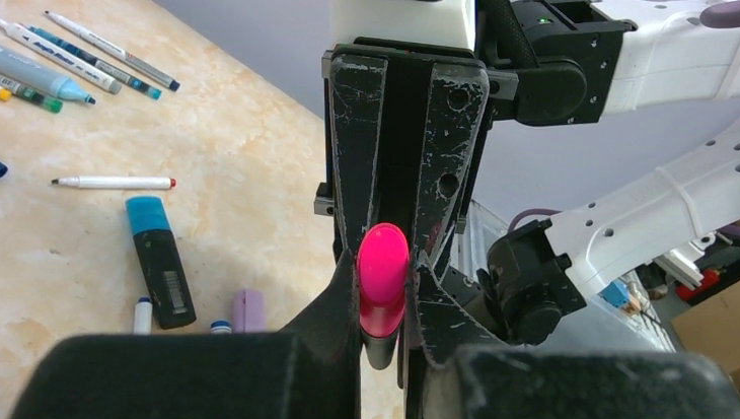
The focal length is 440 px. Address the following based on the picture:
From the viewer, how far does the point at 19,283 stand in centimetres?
26.9

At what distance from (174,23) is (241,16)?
94 mm

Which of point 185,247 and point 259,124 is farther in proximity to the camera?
point 259,124

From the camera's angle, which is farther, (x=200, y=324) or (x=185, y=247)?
(x=185, y=247)

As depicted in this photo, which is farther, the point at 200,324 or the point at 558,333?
the point at 558,333

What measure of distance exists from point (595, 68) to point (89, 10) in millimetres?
509

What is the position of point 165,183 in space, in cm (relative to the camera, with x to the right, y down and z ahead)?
(-17.2, -2.2, 37.6)

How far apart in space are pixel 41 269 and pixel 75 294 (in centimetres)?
2.6

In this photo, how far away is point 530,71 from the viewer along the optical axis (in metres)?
0.235

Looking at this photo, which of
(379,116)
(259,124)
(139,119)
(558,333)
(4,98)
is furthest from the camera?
(558,333)

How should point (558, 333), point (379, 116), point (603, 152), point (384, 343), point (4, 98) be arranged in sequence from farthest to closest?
1. point (603, 152)
2. point (558, 333)
3. point (4, 98)
4. point (379, 116)
5. point (384, 343)

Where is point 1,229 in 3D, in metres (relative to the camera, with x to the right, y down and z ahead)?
(-0.232, 0.013, 0.283)

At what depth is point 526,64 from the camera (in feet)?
0.781

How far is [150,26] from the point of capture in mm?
525

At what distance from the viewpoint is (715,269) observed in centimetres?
390.7

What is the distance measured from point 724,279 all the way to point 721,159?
4.516 meters

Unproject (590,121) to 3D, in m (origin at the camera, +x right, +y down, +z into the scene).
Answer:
(0.135, -0.054, 0.260)

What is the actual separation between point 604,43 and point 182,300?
12.31 inches

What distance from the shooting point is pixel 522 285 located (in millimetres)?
377

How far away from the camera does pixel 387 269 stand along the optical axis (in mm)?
125

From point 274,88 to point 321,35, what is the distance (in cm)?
10.2

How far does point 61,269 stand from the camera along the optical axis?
288mm

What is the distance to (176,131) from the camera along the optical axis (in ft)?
1.423
